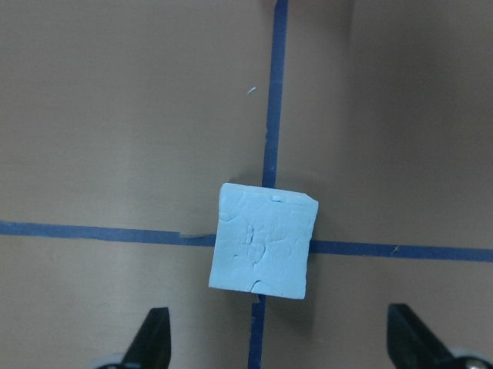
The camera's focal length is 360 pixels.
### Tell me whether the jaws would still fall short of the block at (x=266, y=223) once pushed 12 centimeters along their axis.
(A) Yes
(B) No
B

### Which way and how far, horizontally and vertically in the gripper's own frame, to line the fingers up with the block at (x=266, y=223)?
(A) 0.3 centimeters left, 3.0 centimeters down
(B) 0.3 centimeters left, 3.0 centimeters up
B

